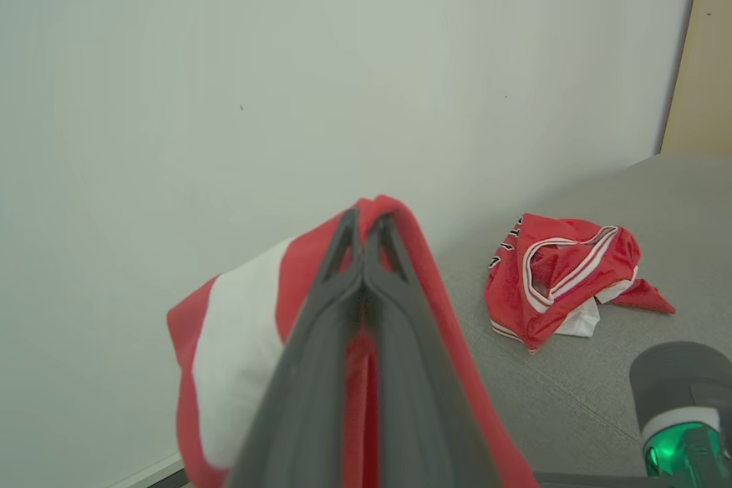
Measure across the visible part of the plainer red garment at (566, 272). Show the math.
True size ≈ 20.0 cm
Endpoints: (485, 295), (639, 252)
Size in the image = sqrt((639 - 485)^2 + (295 - 252)^2) = 160 px
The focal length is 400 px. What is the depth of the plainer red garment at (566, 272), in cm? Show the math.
Depth = focal length * true size / size in the image = 400 * 20.0 / 160 = 50.0 cm
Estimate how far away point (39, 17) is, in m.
0.39
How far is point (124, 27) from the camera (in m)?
0.43
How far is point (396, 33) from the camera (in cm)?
64.1
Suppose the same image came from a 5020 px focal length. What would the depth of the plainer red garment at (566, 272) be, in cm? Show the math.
Depth = focal length * true size / size in the image = 5020 * 20.0 / 160 = 627.5 cm
